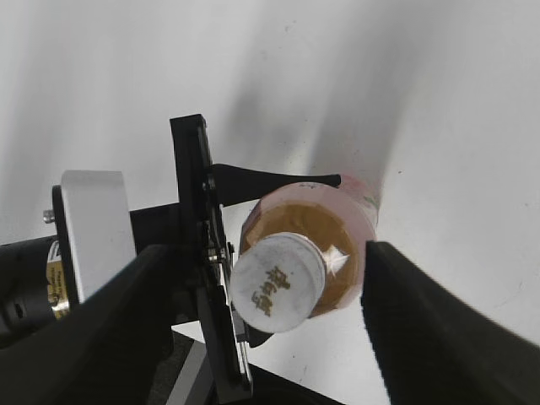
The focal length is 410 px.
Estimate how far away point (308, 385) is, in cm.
37.2
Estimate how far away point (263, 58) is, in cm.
35.4
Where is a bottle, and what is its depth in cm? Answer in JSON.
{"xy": [299, 269], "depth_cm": 13.6}
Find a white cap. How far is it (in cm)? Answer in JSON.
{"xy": [276, 286], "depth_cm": 13.7}
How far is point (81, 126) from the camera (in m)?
0.404
